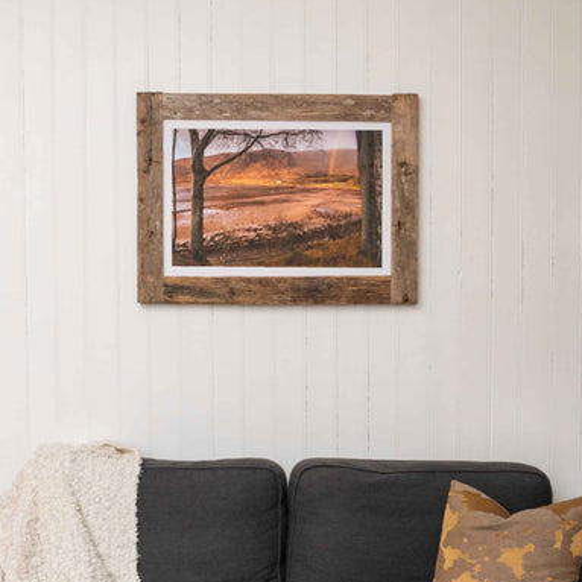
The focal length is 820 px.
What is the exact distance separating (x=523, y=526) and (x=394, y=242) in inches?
37.8

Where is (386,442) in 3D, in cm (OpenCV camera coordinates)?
(31, 49, 263)

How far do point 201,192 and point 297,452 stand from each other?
2.89ft

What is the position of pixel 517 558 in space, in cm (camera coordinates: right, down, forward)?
(58, 69, 208)

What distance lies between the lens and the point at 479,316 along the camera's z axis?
2.66m

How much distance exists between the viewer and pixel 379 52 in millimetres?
2674

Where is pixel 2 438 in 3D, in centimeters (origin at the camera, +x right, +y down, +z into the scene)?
(-93, 47, 259)

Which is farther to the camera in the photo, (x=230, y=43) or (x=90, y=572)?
(x=230, y=43)

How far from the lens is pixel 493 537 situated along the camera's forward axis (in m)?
2.13

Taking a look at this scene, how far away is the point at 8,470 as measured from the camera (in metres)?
2.59

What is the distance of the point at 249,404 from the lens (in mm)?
2618

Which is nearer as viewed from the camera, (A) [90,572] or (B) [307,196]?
(A) [90,572]

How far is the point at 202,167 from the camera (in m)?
2.61

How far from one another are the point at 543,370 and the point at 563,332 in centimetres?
14

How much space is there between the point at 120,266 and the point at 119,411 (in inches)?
18.2

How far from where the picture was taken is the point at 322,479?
91.7 inches

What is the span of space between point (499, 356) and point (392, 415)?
0.39 m

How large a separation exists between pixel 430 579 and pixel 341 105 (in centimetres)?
145

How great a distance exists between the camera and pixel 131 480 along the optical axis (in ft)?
7.55

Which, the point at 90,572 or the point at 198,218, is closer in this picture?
the point at 90,572

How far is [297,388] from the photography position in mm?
2627
